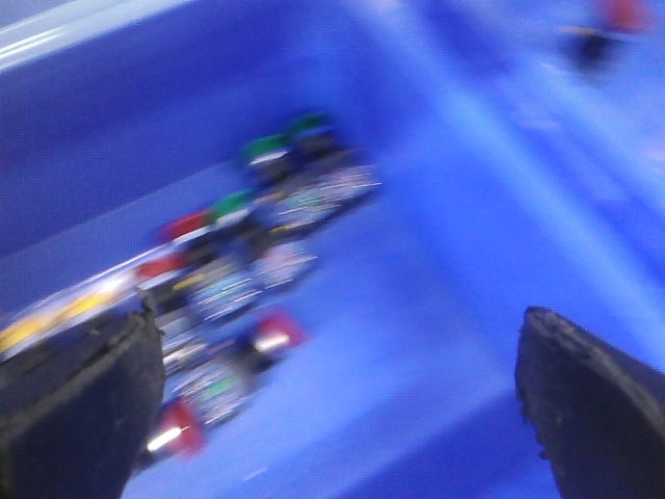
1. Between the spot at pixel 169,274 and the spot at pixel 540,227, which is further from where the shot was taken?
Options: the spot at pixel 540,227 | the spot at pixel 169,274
the spot at pixel 169,274
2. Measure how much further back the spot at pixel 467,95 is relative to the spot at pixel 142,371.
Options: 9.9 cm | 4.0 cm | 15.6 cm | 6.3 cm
15.6 cm
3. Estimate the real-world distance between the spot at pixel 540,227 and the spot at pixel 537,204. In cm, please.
1.3 cm
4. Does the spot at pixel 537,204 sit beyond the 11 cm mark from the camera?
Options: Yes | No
Yes
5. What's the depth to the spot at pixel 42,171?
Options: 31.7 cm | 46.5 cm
31.7 cm
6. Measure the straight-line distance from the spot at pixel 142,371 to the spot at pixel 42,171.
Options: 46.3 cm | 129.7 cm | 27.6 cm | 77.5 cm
27.6 cm
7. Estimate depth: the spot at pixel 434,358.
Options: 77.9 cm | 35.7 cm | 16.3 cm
35.7 cm
